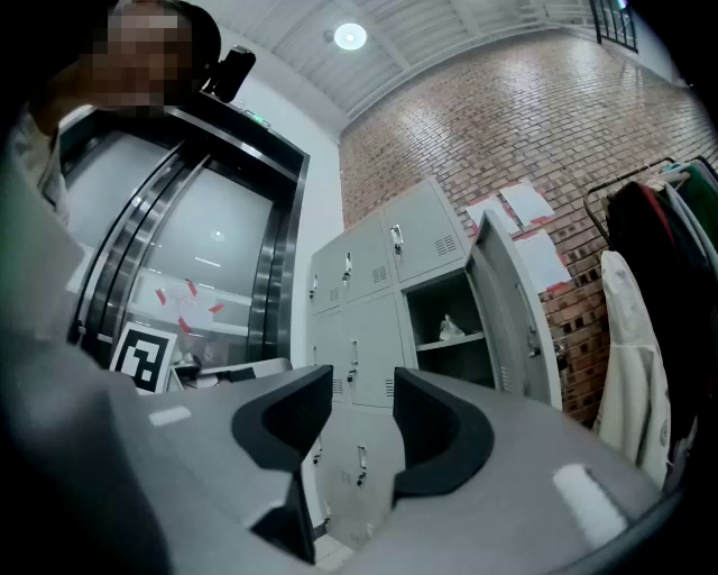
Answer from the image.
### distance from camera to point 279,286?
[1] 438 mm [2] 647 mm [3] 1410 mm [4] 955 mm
4

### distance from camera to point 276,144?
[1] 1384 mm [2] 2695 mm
1

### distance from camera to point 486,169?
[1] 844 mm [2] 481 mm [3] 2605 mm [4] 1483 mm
1

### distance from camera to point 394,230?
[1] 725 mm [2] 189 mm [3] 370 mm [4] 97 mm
1

